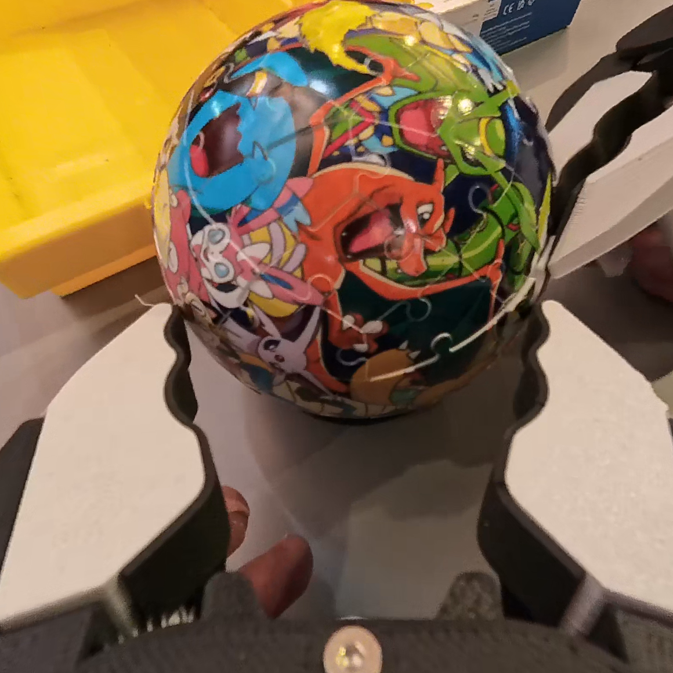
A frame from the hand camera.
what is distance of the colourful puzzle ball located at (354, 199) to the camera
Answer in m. 0.101 meters or so.
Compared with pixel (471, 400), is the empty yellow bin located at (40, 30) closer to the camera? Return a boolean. False
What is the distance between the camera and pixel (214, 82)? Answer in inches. Depth: 4.6 inches.
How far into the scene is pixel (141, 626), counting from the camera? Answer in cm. 6.6 centimeters from the camera.
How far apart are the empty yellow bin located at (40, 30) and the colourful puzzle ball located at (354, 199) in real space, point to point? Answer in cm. Roughly 40.2 centimeters.
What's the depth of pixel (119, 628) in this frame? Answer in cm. Estimated at 6.3 centimeters.
